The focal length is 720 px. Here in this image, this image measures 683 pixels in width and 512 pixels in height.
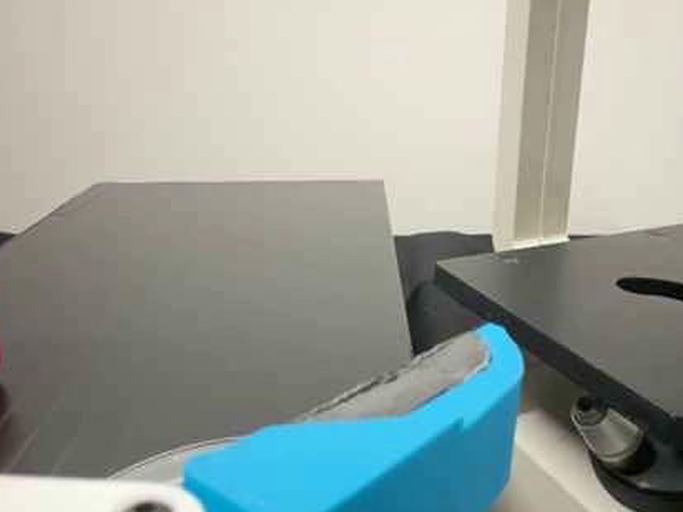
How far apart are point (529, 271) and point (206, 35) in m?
0.79

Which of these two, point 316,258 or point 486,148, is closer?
point 316,258

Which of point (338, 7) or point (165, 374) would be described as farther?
point (338, 7)

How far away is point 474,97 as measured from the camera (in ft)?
3.43

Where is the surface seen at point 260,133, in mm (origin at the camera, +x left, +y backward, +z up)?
(116, -1057, 176)

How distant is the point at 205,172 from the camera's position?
1.08 m

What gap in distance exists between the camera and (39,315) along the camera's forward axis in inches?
14.77

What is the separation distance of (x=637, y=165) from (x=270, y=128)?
1.771 feet

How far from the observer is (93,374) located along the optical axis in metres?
0.31

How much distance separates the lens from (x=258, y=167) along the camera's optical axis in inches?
42.29

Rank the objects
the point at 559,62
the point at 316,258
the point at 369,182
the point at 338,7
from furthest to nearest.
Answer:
the point at 338,7 → the point at 369,182 → the point at 316,258 → the point at 559,62

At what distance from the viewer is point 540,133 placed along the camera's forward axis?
1.296 feet

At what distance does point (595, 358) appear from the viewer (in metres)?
0.26

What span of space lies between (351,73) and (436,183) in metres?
0.20

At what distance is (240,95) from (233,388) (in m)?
0.80

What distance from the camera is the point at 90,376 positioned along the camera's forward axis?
31.1 cm

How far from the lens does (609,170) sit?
3.378ft

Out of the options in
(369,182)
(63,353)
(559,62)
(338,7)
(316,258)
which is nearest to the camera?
(63,353)

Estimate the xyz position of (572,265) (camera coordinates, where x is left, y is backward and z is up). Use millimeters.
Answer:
(-115, -351, -5)

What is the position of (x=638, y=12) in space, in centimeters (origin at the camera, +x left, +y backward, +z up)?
(-41.0, -96.8, 33.7)

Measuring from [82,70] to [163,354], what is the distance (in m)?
0.82

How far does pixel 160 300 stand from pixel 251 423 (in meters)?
0.14

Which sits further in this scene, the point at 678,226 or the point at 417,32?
the point at 417,32
